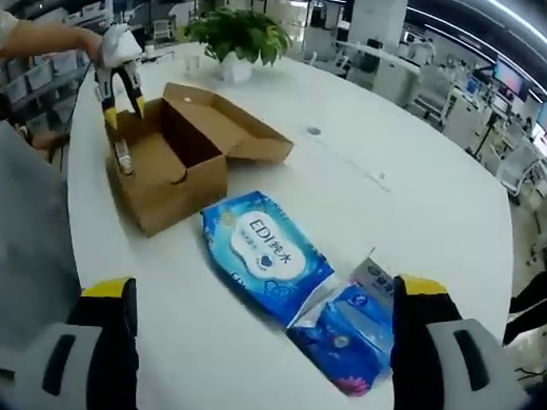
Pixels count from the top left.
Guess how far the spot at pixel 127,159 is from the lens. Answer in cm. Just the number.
37.1
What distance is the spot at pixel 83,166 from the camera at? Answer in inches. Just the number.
14.9
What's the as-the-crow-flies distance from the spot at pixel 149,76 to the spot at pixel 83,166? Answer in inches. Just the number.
26.9
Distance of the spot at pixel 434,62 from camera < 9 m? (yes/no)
Yes.
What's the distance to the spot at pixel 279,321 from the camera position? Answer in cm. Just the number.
23.0
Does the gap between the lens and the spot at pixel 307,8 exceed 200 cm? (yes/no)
Yes.
